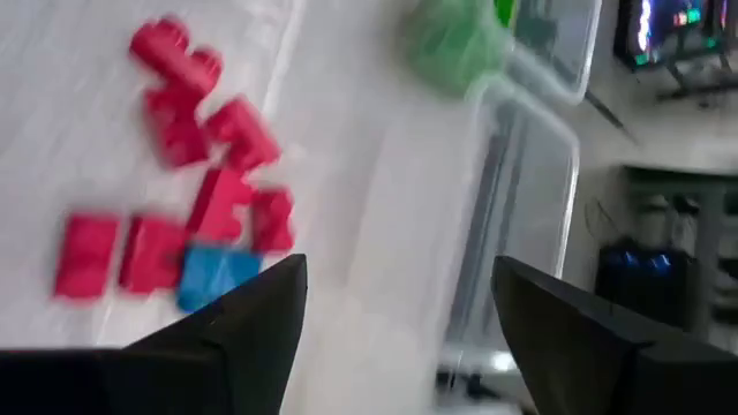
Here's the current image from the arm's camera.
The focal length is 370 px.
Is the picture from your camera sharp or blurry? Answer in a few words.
It's quite blurry.
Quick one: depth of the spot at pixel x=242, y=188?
Approximately 1.1 ft.
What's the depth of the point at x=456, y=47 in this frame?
It's 1.4 ft away.
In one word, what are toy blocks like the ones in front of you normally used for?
Building
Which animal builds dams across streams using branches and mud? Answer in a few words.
The beaver.
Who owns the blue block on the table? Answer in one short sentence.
I can't tell from the photo who owns it.
